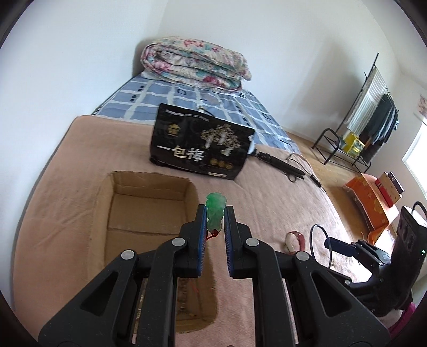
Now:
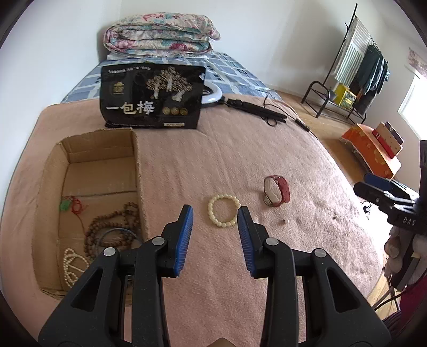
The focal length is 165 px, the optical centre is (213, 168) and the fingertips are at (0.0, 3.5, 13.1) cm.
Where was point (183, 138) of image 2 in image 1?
[223, 188]
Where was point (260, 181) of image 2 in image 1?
[282, 234]
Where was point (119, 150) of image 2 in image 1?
[171, 193]
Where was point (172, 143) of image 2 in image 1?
[215, 192]
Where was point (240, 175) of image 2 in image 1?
[268, 228]
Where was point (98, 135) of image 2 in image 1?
[154, 177]
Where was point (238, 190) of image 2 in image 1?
[266, 240]
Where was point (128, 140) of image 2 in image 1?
[183, 187]
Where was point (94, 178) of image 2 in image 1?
[144, 216]
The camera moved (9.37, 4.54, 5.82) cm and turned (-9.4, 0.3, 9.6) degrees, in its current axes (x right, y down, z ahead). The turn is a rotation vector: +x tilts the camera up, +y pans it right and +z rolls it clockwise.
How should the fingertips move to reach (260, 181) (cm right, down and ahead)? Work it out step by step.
Match in image 1: (282, 234)
Lens distortion: too large to triangulate
Estimated depth ≈ 32.4 cm
Right of the camera ≈ 9.4 cm
Down from the camera ≈ 2.8 cm
Offset = (right, down, depth) - fingertips = (9.4, 2.8, 32.4) - (0.0, 3.5, 13.1) = (9.4, -0.7, 19.3) cm
If I closed now, would that point be between the fingertips? no
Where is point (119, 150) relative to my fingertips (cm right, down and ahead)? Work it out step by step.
Match in image 1: (171, 193)
Lens distortion: too large to triangulate
Estimated depth ≈ 27.3 cm
Right of the camera ≈ -17.6 cm
Down from the camera ≈ -3.3 cm
Offset = (right, down, depth) - fingertips = (-17.6, -3.3, 27.3) - (0.0, 3.5, 13.1) = (-17.6, -6.8, 14.2) cm
If I closed now, would that point be between the fingertips? no
